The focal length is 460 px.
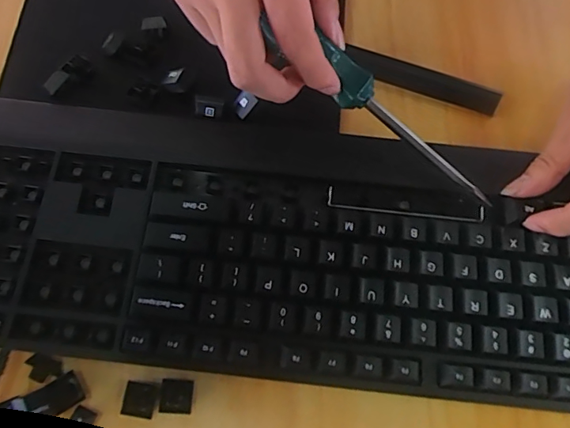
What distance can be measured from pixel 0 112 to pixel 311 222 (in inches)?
8.47

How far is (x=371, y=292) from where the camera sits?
26.1 cm

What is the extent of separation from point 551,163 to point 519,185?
0.020 m

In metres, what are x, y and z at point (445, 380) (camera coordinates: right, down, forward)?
(0.084, 0.088, 0.252)

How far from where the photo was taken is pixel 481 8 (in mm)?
358

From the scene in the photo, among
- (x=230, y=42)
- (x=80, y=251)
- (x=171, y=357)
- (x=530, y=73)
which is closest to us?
(x=230, y=42)

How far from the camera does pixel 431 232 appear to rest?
0.273m

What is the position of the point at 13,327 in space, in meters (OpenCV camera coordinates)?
(-0.150, 0.062, 0.254)

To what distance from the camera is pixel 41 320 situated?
25.9cm

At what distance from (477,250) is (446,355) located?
6.2cm

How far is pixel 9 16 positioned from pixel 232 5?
0.713 ft

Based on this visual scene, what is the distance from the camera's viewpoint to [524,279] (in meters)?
0.266

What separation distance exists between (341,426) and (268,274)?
0.094 m

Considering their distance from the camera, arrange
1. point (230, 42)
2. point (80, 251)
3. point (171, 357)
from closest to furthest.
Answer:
point (230, 42)
point (171, 357)
point (80, 251)

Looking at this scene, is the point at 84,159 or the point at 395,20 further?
the point at 395,20

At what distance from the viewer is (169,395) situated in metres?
0.259

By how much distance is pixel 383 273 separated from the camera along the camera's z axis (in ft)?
0.866

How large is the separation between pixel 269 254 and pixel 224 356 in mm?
60

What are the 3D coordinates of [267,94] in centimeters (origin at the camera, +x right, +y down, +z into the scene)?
(-0.9, -6.2, 24.1)

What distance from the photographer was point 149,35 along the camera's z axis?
328 millimetres

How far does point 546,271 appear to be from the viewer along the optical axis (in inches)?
10.50

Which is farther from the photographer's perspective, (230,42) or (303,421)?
(303,421)

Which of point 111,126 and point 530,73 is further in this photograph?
point 530,73
